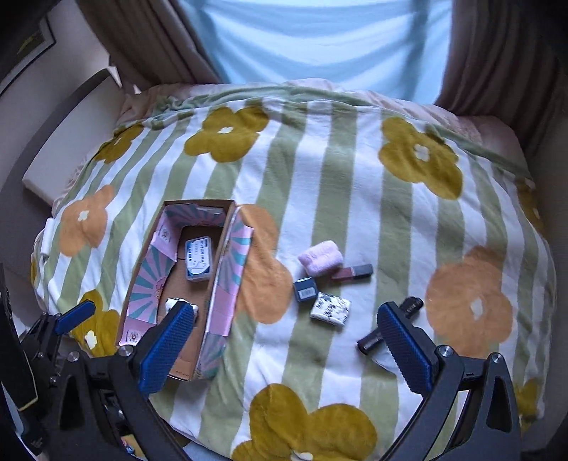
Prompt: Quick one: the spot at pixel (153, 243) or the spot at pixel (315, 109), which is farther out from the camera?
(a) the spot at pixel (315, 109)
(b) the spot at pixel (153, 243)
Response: a

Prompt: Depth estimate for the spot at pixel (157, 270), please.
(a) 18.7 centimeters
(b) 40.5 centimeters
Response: b

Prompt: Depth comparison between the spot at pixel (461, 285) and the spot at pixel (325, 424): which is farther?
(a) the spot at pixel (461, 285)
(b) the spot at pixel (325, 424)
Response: a

